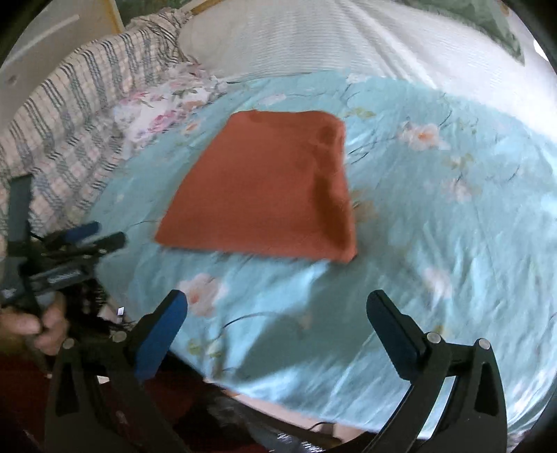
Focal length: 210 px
Of point column 355, row 111 and point column 115, row 286, the one sitting further away is point column 355, row 111.
From the lens, point column 363, row 219 is about 0.229 m away.
In this image, the depth of point column 258, row 190 is roughly 0.247 m.
